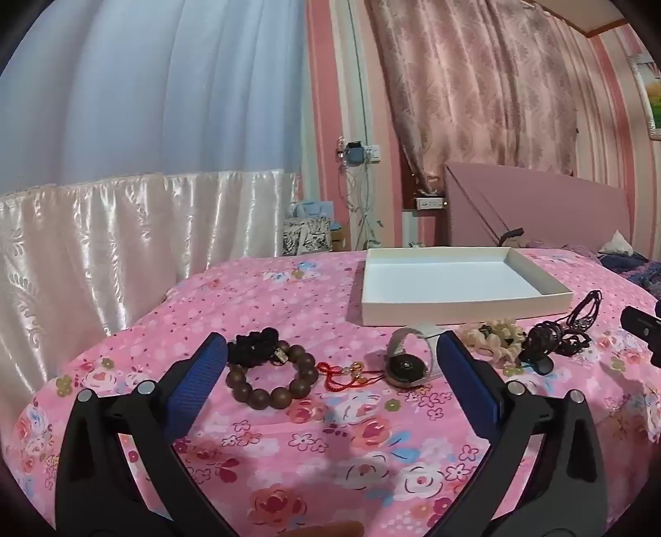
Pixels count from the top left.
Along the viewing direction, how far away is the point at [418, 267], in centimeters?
47.2 centimeters
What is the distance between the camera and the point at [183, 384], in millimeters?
67 millimeters
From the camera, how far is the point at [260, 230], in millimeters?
785 millimeters
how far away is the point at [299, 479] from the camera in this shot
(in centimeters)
12.4 centimeters
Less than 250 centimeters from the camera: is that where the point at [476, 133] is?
yep
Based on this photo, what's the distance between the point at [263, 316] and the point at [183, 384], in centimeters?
28.1 centimeters
